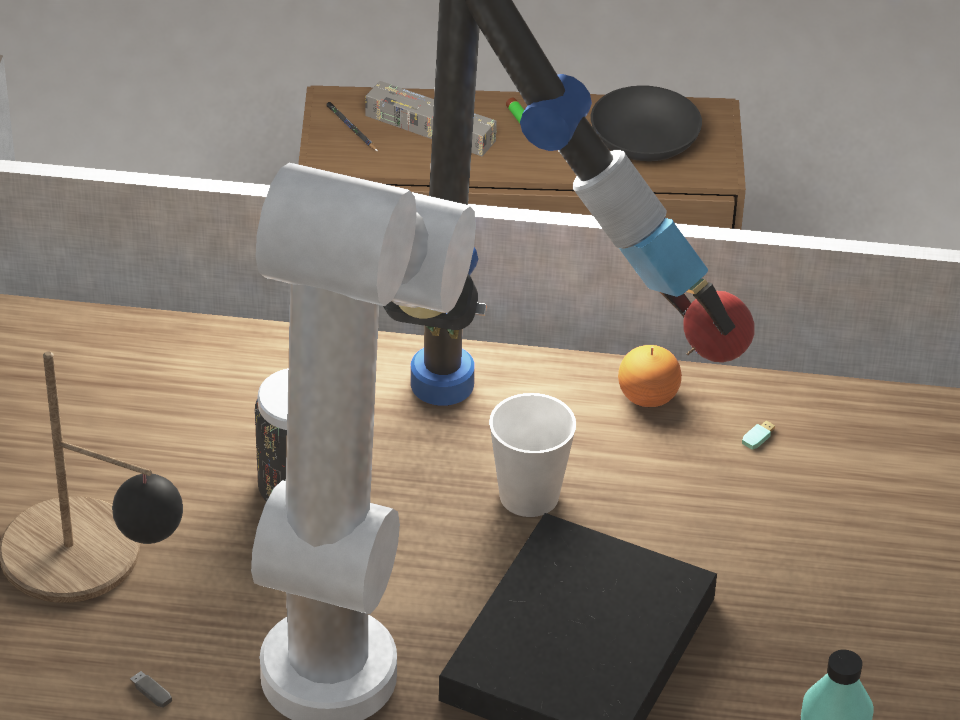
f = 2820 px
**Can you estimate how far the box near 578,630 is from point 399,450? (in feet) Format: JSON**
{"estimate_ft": 1.1}

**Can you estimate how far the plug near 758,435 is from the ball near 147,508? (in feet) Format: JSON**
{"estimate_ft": 2.3}

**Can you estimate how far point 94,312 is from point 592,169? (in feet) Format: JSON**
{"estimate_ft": 2.2}

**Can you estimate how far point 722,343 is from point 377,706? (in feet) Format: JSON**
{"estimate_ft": 1.6}

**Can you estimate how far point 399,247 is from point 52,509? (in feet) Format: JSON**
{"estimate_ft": 2.1}

